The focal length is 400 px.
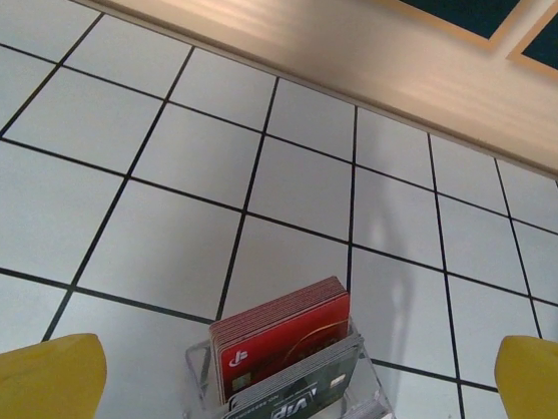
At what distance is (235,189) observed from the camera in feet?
1.154

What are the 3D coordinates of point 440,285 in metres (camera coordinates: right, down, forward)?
(0.150, 0.070, 0.360)

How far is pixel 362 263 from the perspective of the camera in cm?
34.9

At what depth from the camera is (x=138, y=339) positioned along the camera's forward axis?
0.261m

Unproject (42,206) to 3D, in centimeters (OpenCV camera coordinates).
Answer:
(-17.1, -0.2, 29.2)

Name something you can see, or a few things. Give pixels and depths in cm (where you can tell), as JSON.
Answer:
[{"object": "grey-green card", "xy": [296, 404], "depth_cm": 22.5}, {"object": "small clear plastic box", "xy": [200, 364]}]

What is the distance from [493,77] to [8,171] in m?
0.502

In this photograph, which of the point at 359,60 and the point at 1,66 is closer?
the point at 1,66

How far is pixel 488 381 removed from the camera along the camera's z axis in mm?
319

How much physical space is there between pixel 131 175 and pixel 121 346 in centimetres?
13.8

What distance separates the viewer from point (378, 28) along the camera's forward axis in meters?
0.438

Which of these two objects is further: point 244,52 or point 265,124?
point 244,52

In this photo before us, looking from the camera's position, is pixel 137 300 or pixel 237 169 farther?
pixel 237 169

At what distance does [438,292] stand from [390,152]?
0.167 metres

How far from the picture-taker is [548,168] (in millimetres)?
544

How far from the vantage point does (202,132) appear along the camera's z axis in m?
0.378

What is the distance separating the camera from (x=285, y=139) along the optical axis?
40.5 centimetres
